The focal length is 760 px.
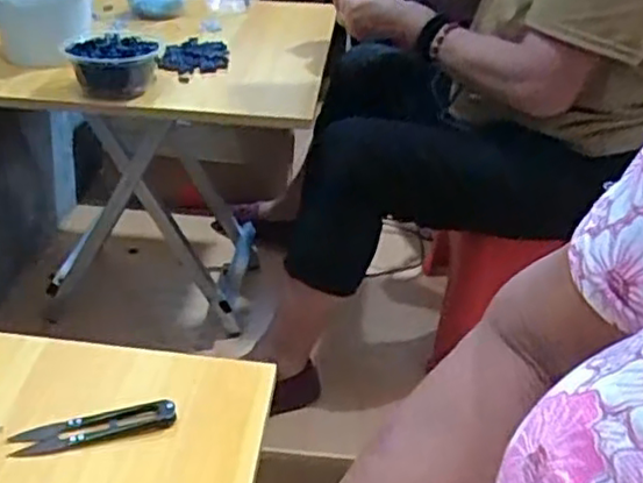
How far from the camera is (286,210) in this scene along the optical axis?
5.264 ft

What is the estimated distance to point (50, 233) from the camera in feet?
5.077

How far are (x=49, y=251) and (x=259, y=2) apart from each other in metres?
0.656

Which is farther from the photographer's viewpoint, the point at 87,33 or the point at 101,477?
the point at 87,33

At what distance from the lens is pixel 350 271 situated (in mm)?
1103

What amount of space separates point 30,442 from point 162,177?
1.273 metres

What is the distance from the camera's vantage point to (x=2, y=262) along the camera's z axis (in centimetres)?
138.1

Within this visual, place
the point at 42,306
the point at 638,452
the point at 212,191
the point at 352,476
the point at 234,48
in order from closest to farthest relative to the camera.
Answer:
1. the point at 638,452
2. the point at 352,476
3. the point at 234,48
4. the point at 42,306
5. the point at 212,191

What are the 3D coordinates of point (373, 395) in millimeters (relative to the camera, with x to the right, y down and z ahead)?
(84, 255, 1282)

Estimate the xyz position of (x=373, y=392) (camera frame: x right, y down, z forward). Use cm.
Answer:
(8.4, 25.1, 128.2)

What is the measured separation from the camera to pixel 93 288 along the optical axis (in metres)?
1.392

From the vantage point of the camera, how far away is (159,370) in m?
0.532

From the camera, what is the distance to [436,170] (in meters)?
1.048

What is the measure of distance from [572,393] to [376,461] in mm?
115

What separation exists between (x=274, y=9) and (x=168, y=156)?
42.3 centimetres

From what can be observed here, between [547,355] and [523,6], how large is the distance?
790 millimetres

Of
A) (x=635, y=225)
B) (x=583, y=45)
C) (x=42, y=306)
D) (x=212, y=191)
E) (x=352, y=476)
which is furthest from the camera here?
(x=212, y=191)

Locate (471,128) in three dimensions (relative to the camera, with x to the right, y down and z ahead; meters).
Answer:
(0.195, -0.149, 1.032)

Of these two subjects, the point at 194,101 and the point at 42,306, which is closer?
the point at 194,101

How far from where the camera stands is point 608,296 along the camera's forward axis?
29.3cm

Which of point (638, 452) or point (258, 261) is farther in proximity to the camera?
point (258, 261)

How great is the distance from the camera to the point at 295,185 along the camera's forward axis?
1.563 metres
